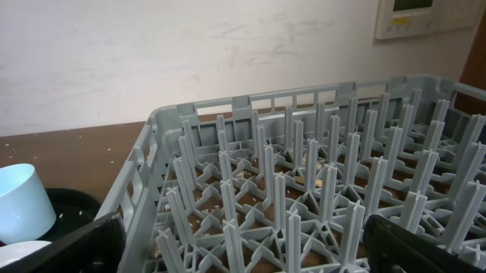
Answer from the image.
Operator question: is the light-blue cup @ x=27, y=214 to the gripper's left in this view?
Yes.

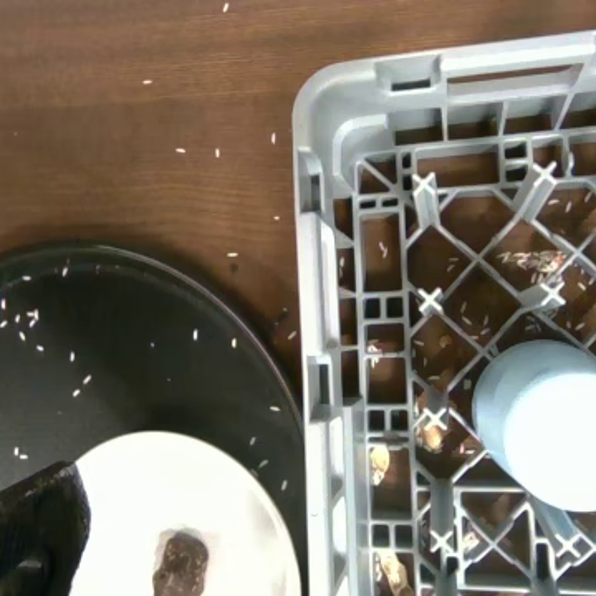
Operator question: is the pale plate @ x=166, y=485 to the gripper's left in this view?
Yes.

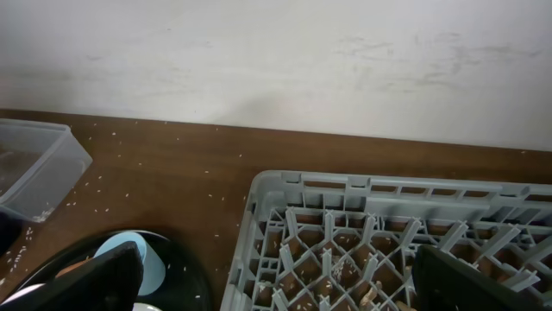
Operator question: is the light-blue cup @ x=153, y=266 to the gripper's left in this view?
Yes.

